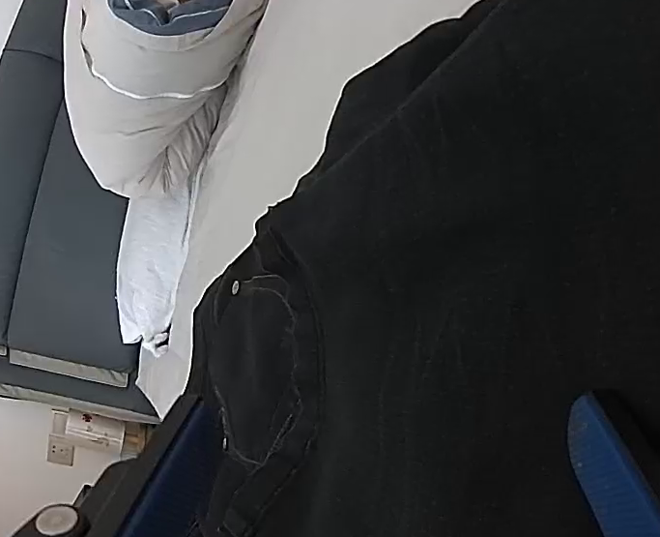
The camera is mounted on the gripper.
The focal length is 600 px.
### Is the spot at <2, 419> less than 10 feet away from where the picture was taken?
yes

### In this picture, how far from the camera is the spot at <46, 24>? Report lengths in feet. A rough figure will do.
5

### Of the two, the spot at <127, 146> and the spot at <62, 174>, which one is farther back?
spot at <62, 174>

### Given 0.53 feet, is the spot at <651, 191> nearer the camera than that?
yes

